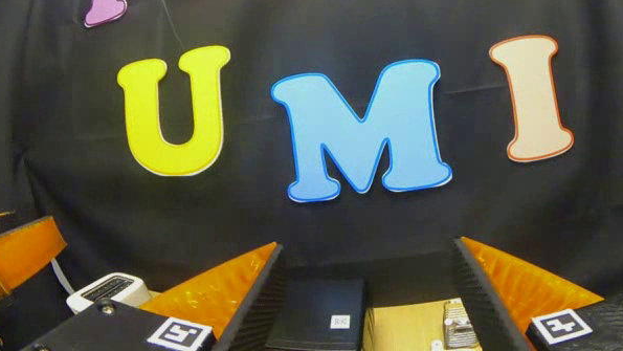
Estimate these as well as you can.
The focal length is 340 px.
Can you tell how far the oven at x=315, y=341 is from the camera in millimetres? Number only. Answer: 456
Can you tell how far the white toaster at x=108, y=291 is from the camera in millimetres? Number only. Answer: 632
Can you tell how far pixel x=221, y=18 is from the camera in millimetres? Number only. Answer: 648
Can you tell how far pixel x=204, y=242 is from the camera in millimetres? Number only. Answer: 759
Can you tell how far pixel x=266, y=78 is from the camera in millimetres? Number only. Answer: 663
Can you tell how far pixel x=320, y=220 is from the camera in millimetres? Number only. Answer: 709
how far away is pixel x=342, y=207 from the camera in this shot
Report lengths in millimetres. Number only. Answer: 695
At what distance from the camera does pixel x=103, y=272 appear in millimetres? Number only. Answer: 762
